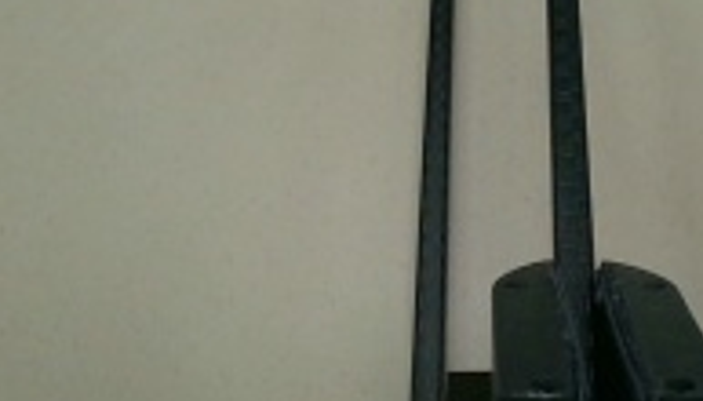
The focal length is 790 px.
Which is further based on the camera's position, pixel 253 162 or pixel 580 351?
pixel 253 162

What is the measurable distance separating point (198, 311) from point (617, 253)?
0.078 m

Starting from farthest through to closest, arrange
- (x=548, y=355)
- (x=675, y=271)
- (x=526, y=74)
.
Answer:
(x=526, y=74) → (x=675, y=271) → (x=548, y=355)

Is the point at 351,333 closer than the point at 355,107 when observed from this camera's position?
Yes

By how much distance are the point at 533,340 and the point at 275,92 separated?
10.5 cm

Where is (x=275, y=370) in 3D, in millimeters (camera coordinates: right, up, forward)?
(-13, -30, 144)

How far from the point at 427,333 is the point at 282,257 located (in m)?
0.032

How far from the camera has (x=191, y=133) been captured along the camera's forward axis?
17.2 centimetres

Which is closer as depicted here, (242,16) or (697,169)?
(697,169)

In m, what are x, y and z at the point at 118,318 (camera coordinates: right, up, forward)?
(-0.042, -0.022, 0.154)

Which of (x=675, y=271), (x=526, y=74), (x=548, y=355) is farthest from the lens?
(x=526, y=74)

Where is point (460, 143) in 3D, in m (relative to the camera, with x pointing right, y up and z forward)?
(0.022, 0.011, 0.160)

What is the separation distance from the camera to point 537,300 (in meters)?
0.091

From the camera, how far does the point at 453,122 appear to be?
0.163 meters

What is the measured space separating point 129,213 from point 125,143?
0.016m

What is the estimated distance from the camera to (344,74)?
0.570ft

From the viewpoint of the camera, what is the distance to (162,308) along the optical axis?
0.154 meters

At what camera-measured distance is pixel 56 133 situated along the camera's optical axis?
0.178 meters

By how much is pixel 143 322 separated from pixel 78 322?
1.2cm

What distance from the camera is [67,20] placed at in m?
0.193

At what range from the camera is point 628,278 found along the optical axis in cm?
9.5

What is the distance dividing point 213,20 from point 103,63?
0.081 feet

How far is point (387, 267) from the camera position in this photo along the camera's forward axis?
0.491 ft
